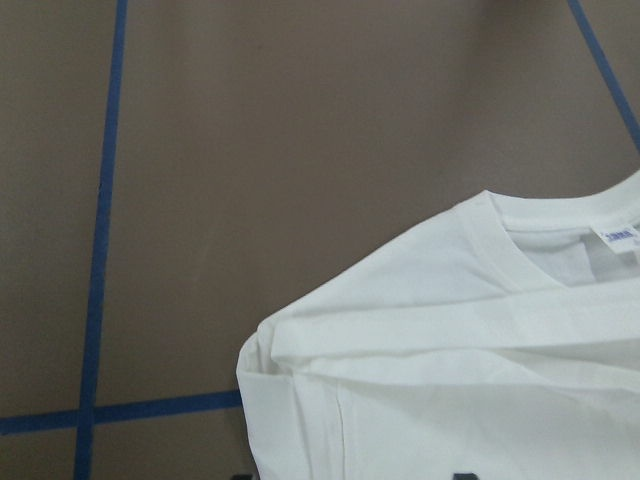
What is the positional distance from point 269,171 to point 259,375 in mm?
147

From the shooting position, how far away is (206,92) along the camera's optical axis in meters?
0.377

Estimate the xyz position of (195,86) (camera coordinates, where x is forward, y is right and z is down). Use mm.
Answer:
(379, -102, -127)

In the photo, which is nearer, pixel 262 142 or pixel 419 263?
pixel 419 263

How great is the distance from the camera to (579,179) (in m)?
0.334

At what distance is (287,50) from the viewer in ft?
1.289

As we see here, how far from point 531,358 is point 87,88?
1.273 feet

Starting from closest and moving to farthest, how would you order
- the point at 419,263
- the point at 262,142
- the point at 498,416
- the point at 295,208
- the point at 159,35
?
1. the point at 498,416
2. the point at 419,263
3. the point at 295,208
4. the point at 262,142
5. the point at 159,35

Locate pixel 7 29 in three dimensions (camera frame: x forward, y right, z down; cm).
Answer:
(41.2, -27.9, -19.1)

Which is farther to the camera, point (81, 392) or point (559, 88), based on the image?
point (559, 88)

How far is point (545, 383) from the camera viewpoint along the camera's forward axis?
10.84 inches

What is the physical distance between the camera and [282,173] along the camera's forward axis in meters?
0.343

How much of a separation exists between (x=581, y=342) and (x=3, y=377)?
357 mm

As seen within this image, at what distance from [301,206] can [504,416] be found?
185 millimetres

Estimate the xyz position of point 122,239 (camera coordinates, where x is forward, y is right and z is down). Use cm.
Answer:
(32.4, -13.8, -0.2)

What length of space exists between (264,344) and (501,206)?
188mm

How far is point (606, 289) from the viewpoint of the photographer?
299 mm

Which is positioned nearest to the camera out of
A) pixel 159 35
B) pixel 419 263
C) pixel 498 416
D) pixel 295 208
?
pixel 498 416

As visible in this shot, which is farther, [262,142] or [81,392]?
[262,142]

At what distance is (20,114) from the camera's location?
14.65 inches

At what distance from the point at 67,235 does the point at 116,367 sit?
0.105 m

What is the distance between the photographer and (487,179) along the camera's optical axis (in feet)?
1.102

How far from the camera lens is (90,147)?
357 millimetres
